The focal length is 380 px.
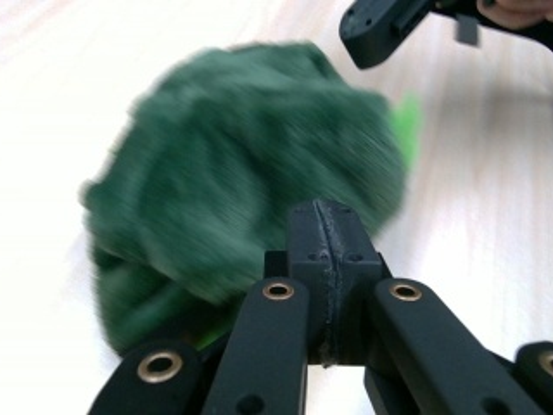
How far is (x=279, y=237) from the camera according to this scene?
0.138 metres

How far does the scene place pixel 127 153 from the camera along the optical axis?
0.156m

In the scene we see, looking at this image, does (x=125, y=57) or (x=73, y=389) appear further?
(x=125, y=57)

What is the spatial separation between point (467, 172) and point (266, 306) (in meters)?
0.222

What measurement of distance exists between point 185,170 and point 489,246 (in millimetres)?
176

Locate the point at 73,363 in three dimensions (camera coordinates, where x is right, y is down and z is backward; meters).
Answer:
(-0.087, 0.067, -0.162)

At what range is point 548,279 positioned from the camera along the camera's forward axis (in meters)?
0.203

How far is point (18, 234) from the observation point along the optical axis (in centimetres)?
19.4

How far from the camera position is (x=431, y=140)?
0.258m

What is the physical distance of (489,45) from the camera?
33.4cm

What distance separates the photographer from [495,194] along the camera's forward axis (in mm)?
235

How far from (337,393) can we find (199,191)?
0.348 ft

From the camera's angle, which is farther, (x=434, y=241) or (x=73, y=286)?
(x=434, y=241)

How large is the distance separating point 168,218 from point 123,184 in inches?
1.07

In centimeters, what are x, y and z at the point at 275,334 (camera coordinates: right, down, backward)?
(0.0, 2.0, -6.0)

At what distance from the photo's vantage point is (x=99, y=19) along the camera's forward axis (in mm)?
307

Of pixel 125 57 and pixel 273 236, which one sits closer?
pixel 273 236

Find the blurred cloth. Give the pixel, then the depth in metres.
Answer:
[247,163], 0.147 metres
